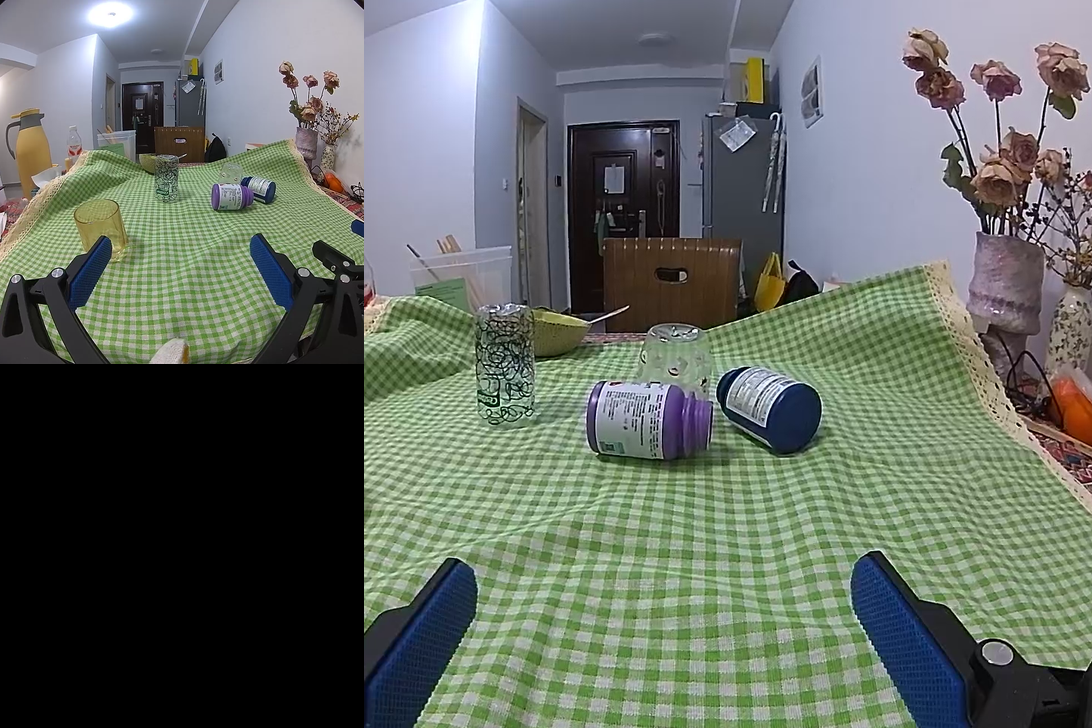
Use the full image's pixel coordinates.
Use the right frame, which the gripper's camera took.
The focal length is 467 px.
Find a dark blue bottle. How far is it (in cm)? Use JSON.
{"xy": [770, 407], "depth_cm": 37.9}
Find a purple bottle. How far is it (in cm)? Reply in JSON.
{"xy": [647, 420], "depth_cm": 36.2}
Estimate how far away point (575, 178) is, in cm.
440.7
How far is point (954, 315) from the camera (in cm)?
49.0
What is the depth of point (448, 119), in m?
2.24
